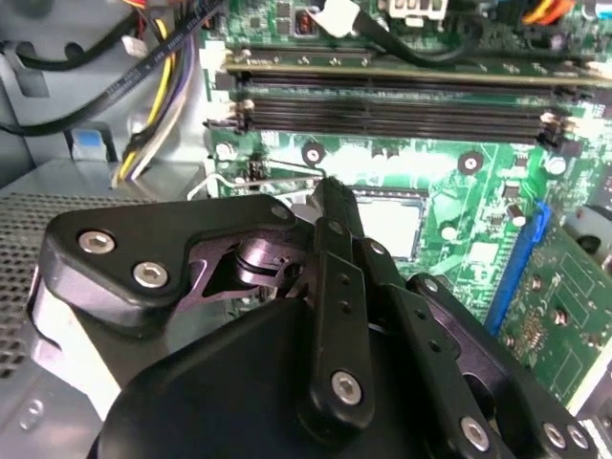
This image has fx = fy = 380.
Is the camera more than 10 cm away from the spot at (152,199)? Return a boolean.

True

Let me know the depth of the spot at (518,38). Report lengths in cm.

Around 14.9 cm.

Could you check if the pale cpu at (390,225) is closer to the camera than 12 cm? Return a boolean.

False

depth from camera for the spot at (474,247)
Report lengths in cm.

Approximately 20.5 cm.

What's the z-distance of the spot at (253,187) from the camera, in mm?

Around 187 mm.

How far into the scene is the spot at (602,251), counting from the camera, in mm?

It's roughly 147 mm from the lens.

